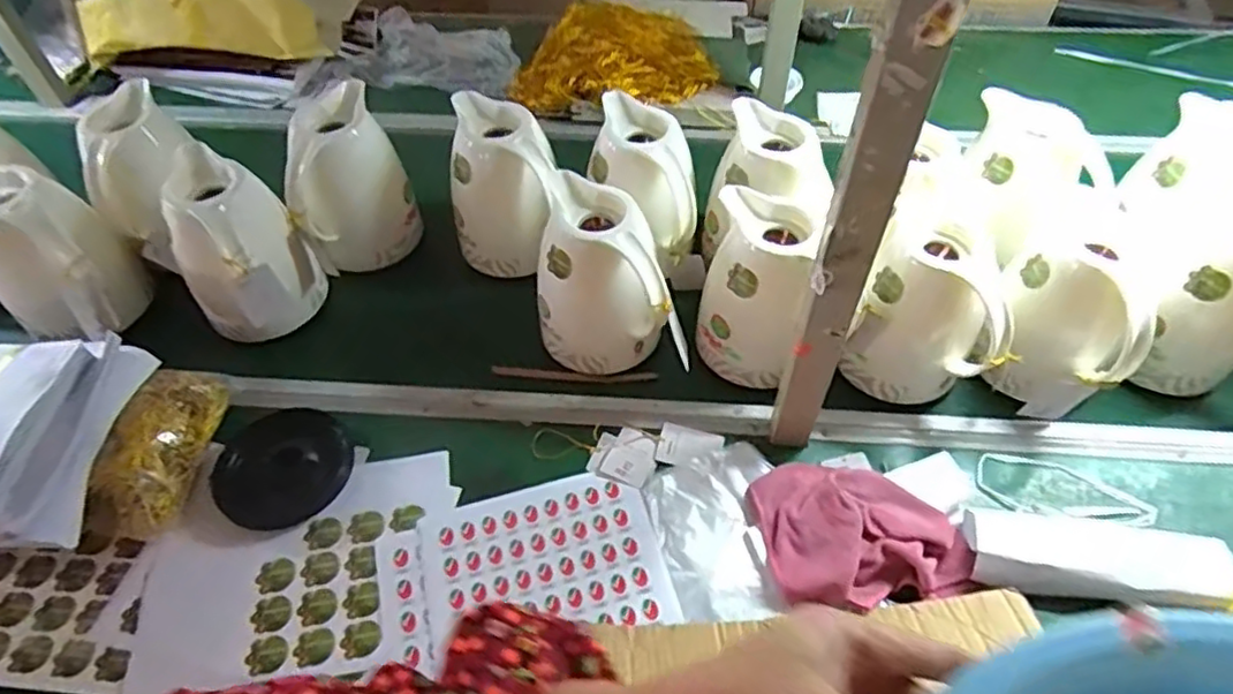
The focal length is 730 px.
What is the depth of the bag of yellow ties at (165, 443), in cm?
76.9
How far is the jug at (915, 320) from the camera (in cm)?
84.1
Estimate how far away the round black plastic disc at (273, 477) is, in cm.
79.8
